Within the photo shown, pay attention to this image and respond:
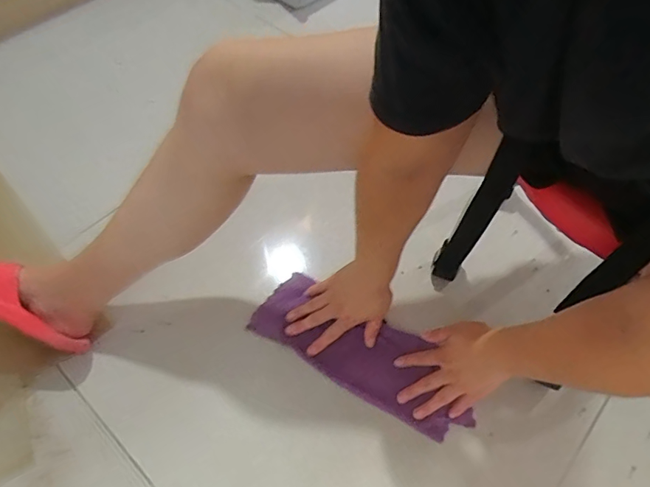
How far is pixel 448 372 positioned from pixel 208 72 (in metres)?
0.473

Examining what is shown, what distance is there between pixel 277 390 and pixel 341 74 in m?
0.443

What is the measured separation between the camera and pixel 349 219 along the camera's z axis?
0.837m

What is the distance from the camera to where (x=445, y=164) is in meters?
0.399

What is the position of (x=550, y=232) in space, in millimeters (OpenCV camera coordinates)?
(412, -20, 813)

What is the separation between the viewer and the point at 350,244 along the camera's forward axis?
0.856 m

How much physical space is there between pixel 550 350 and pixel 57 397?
65.6 centimetres

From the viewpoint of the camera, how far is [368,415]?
633 millimetres

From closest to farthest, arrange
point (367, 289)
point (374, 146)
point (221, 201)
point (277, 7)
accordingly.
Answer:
point (374, 146) < point (221, 201) < point (367, 289) < point (277, 7)

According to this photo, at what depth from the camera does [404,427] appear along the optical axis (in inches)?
24.61

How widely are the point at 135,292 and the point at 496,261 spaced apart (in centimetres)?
60.3

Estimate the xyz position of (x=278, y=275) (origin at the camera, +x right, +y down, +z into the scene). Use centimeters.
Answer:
(-8.3, 5.7, 80.0)

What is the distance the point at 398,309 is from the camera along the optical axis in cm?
71.9

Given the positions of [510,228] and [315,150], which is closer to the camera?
[315,150]

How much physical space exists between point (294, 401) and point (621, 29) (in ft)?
1.875

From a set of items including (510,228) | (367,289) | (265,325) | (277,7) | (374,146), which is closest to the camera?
(374,146)

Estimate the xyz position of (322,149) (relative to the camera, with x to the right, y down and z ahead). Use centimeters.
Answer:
(-0.3, -10.1, 48.4)

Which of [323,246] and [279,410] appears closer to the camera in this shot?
[279,410]

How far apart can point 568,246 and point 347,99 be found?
549mm

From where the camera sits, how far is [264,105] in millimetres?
439

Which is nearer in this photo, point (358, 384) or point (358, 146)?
point (358, 146)

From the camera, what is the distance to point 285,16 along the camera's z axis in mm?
1184

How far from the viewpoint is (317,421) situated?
627mm
